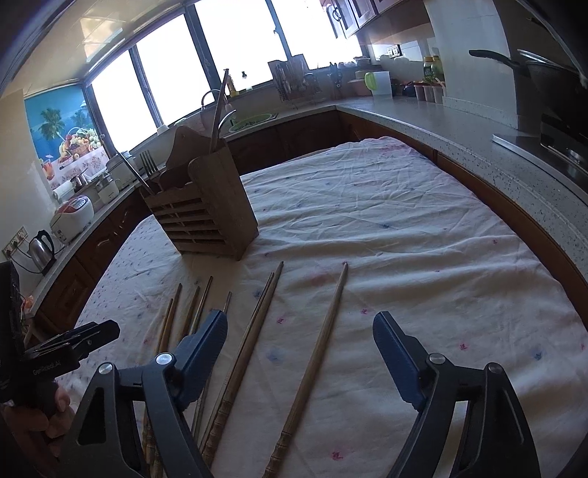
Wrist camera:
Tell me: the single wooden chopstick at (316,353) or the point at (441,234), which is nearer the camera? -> single wooden chopstick at (316,353)
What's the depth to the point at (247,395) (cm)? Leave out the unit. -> 14.8
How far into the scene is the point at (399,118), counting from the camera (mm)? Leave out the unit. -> 470
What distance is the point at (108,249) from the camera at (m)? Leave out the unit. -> 0.961
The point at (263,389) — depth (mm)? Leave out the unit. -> 150
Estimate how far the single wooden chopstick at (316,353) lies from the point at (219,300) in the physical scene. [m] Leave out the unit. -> 0.129
